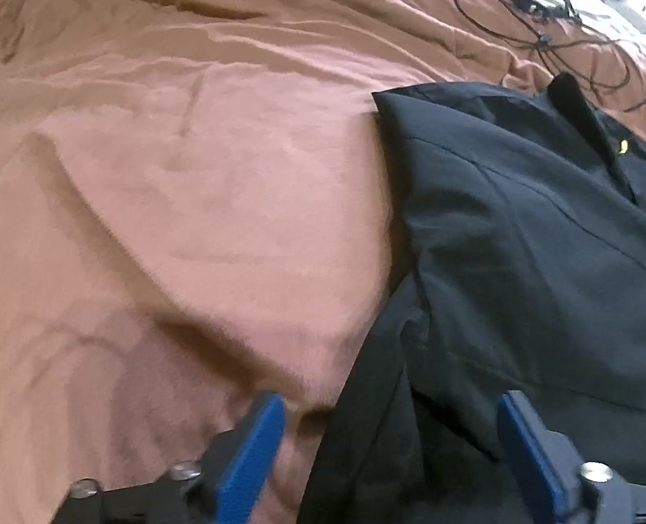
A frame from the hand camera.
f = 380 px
Q1. Find the depth of the rust-brown sheet at 138,146.
a) 159 mm
b) 228 mm
c) 112 mm
d) 325 mm
A1. b)

Q2. From the camera's point of view, which is nearer: the point at 333,24 or the point at 610,284?
a) the point at 333,24
b) the point at 610,284
A2. b)

Q3. distance from camera to the large black garment at 568,251?
a) 118 mm
b) 79 mm
c) 53 mm
d) 176 mm
A3. d)

Q4. In this image, which is closer: the point at 415,469 or the point at 94,188?
a) the point at 415,469
b) the point at 94,188
A4. a)

Q5. Could you figure out which of the point at 308,48 and the point at 564,68 is farther away?
a) the point at 308,48
b) the point at 564,68
A5. b)

Q6. dist the point at 564,68 to the rust-brown sheet at 138,146?
a) 128 mm
b) 333 mm
c) 207 mm
d) 535 mm
A6. d)

